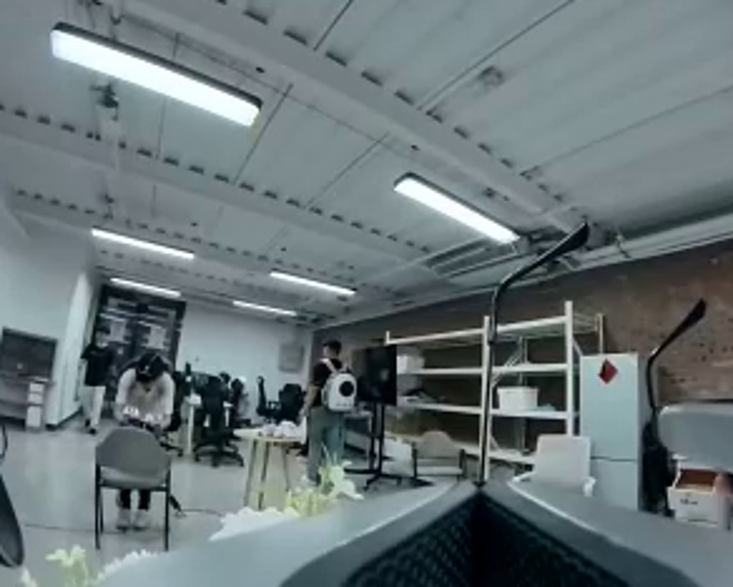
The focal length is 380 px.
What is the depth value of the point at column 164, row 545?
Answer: ~2.40 m
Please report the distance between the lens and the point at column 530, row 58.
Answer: ~1.77 m
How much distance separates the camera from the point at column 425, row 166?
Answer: ~3.00 m
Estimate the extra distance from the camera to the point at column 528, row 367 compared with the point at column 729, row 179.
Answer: ~1.31 m
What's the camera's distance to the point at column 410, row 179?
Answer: ~2.55 m
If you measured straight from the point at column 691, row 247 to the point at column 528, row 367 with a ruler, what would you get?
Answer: ~2.01 m
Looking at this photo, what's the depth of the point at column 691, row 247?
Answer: ~2.63 m
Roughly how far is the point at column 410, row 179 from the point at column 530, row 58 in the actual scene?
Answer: ~1.11 m
